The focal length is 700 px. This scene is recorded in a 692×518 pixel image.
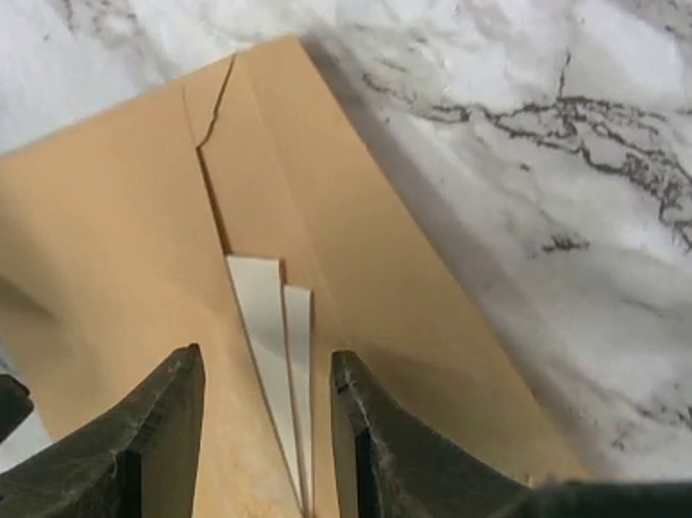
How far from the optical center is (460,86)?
129 mm

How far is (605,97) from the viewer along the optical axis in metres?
0.121

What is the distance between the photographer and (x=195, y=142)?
0.153 m

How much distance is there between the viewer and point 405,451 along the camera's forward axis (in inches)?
3.56

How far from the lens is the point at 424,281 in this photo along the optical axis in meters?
0.145

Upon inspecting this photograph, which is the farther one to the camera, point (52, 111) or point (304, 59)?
point (52, 111)

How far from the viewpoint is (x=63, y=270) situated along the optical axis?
183 millimetres

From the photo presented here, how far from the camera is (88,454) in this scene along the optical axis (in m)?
0.087

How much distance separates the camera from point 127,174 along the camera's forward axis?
0.535 feet

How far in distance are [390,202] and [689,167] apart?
5.2 centimetres

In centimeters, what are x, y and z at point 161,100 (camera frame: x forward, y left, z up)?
(15.2, 4.0, 3.5)

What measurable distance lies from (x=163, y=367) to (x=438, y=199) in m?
0.062

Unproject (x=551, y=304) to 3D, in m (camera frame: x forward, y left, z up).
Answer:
(0.138, -0.039, -0.009)

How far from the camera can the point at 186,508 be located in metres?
0.123

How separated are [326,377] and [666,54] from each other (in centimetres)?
9.5

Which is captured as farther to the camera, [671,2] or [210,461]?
[210,461]

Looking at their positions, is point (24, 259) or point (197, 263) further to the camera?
point (24, 259)

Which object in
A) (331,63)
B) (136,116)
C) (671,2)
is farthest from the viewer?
(136,116)

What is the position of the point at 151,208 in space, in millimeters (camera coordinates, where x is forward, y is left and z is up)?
(164, 46, 12)

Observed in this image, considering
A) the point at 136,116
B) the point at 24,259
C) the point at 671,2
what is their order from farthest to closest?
1. the point at 24,259
2. the point at 136,116
3. the point at 671,2

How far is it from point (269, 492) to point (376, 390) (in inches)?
3.31

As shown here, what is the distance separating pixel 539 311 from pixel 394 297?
29 millimetres

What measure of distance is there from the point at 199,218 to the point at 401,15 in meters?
0.064
